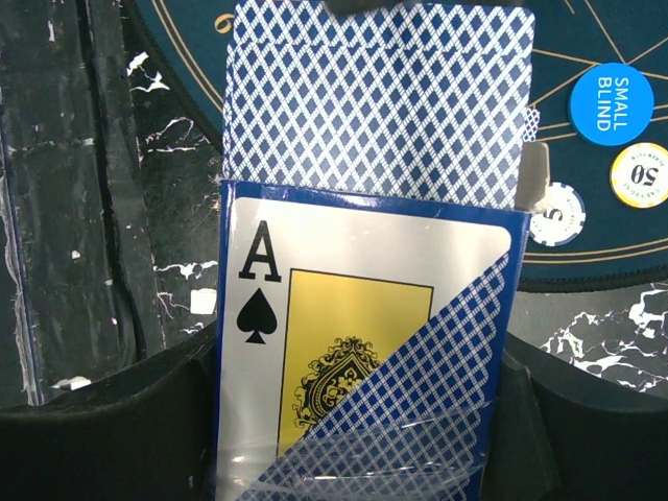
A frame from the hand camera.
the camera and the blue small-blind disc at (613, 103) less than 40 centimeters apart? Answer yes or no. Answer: Yes
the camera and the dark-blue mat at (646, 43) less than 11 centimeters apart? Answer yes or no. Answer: No
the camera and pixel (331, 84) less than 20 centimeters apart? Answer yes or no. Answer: Yes
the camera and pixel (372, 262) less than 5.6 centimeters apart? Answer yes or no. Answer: No
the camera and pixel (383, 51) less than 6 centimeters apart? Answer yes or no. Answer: No
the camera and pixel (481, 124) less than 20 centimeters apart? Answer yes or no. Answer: Yes
